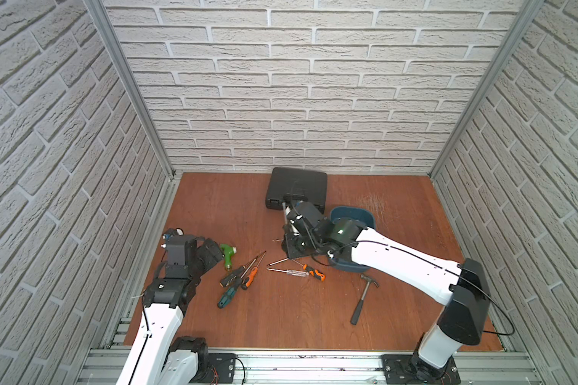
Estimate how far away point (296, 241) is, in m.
0.69
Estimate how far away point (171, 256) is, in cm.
58.9
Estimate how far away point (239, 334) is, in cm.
81.4
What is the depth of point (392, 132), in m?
1.11
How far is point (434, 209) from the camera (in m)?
1.11
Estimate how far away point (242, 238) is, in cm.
102.6
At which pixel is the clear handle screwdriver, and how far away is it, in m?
(303, 274), 0.923 m
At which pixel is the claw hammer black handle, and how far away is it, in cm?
(355, 317), 84.4 cm
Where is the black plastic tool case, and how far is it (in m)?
(282, 181), 1.164 m
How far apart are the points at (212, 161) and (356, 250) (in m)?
0.88
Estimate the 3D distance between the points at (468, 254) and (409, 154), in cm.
45.4
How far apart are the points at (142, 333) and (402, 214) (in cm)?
95.1
